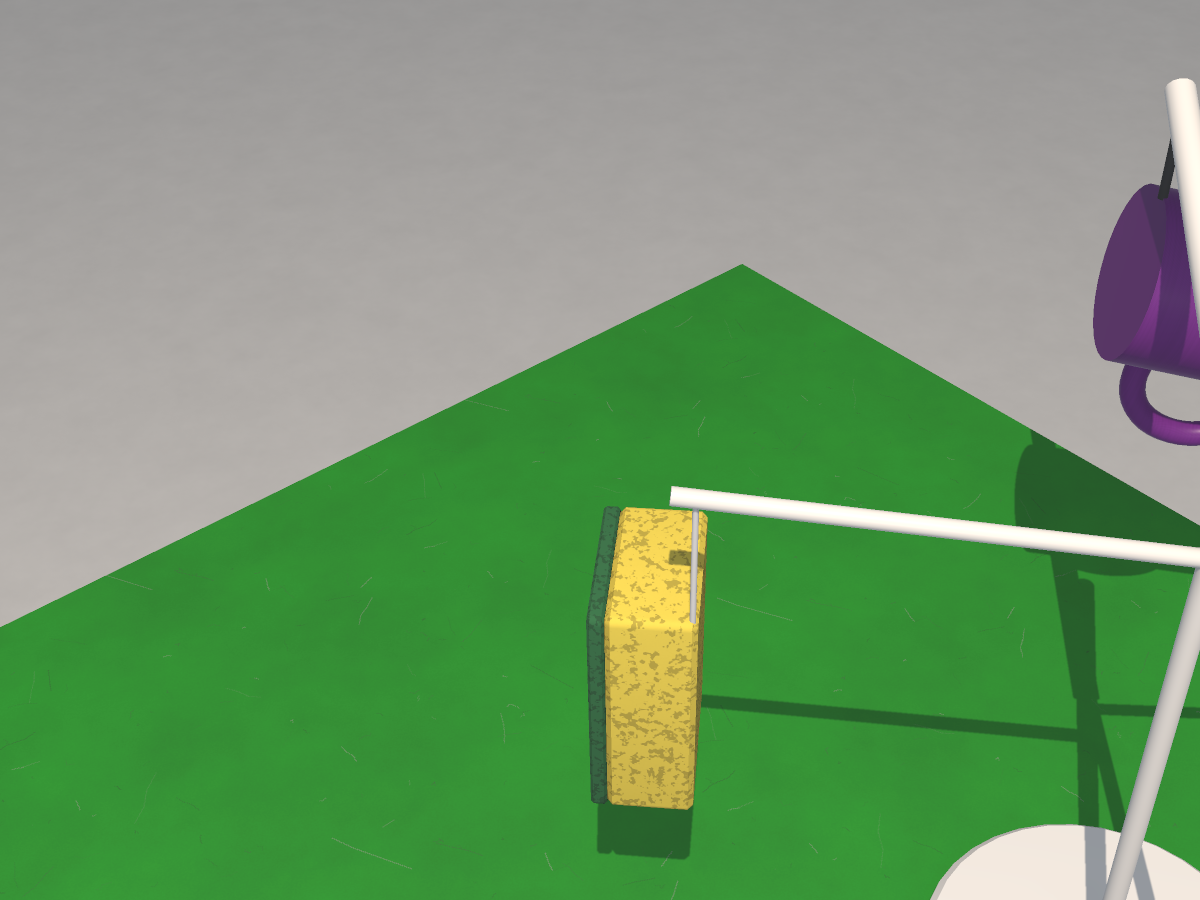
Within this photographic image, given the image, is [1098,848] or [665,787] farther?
[1098,848]

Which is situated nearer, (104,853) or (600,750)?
(600,750)

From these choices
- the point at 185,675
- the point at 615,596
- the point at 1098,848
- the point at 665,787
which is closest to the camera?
the point at 615,596

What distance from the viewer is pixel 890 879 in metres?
0.693

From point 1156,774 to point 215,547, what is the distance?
1.617ft

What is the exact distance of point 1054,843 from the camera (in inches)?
27.13

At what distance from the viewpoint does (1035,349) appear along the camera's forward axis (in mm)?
2277

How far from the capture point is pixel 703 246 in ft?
8.207

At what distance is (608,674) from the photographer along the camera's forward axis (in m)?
0.568

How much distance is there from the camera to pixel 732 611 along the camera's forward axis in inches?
32.31

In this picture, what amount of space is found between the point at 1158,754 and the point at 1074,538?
103 mm

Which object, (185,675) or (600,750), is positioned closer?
(600,750)

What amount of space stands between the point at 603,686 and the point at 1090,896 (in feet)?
0.788

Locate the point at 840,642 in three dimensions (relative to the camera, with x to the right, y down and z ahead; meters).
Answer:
(0.117, 0.093, 0.803)

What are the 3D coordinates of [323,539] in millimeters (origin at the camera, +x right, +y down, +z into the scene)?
(-145, 47, 868)

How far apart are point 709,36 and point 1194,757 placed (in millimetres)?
2514

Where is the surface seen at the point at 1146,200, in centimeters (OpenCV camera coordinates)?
(20.1, -9.2, 61.0)

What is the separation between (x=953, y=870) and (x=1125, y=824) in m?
0.102

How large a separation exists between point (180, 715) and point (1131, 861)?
425 millimetres

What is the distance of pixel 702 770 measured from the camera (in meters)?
0.741

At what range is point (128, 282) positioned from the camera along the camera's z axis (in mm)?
2447

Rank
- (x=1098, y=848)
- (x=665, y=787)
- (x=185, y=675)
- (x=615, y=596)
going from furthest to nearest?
1. (x=185, y=675)
2. (x=1098, y=848)
3. (x=665, y=787)
4. (x=615, y=596)

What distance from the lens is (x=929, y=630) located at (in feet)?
2.651
